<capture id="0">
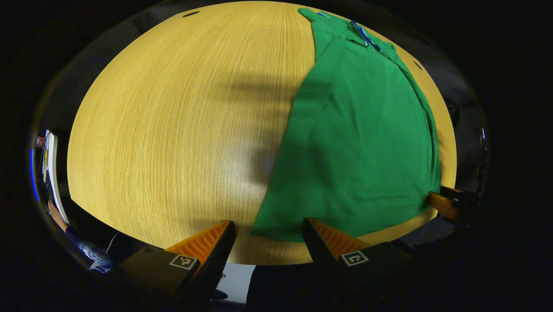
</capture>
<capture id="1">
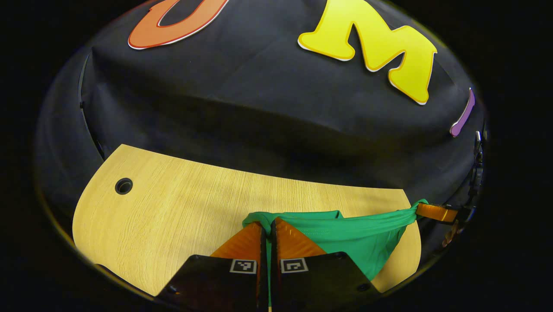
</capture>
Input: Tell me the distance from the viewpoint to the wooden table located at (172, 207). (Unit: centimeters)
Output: 20.3 centimetres
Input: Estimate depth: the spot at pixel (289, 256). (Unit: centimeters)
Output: 7.1 centimetres
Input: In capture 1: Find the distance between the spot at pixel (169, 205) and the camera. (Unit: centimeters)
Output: 20.4 centimetres
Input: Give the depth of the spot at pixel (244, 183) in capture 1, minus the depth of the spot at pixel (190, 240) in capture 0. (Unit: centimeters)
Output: 24.8 centimetres
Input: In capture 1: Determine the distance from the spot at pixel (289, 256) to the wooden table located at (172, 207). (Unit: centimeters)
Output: 25.5 centimetres
